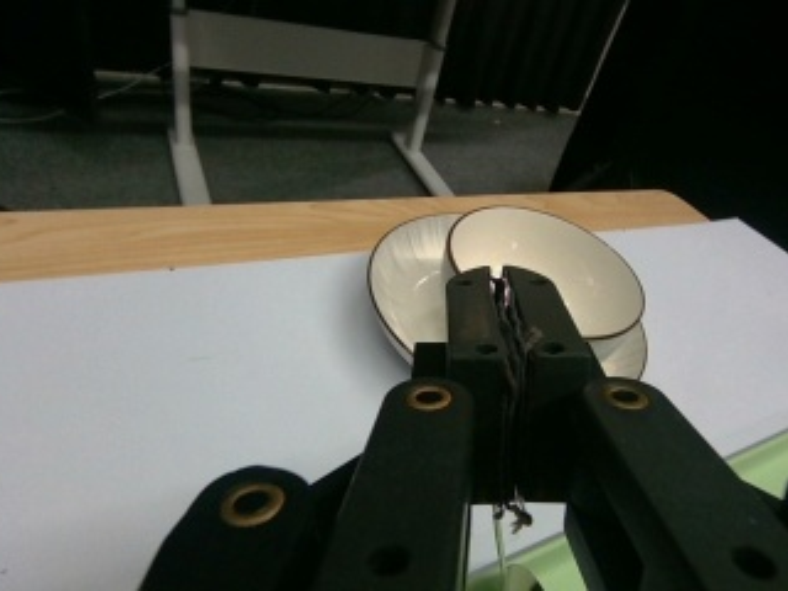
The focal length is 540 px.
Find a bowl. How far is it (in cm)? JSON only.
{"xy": [501, 237], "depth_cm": 33.2}
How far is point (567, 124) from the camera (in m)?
2.649
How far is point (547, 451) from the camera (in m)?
0.084
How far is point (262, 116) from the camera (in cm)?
190.3
